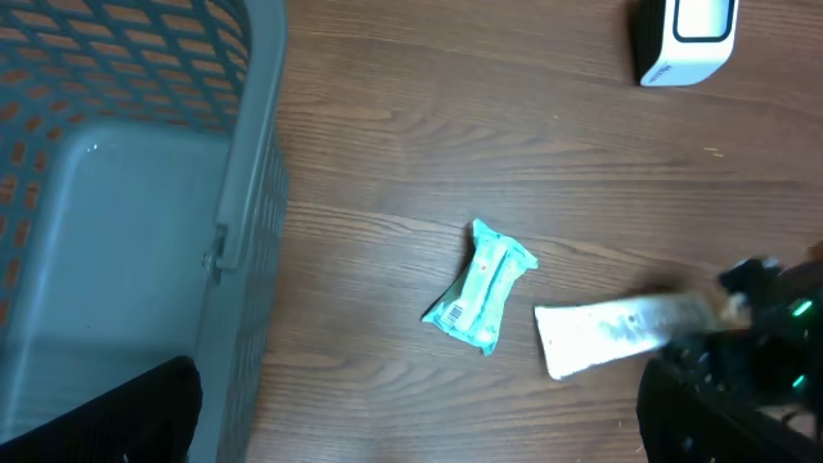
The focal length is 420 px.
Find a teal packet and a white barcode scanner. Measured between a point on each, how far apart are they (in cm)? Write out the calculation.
Teal packet: pixel (467, 310), depth ≈ 44.2 cm
White barcode scanner: pixel (684, 27), depth ≈ 46.7 cm
Difference in the image plane ≈ 40.1 cm
Depth difference = 46.7 - 44.2 = 2.5 cm
Distance = sqrt(difference in the image plane^2 + depth difference^2) = sqrt(40.1^2 + 2.5^2) = 40.2 cm
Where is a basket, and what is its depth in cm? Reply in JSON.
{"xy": [144, 171], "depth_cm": 44.9}
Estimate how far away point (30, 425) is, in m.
0.41
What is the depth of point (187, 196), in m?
0.45
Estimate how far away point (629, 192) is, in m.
0.51
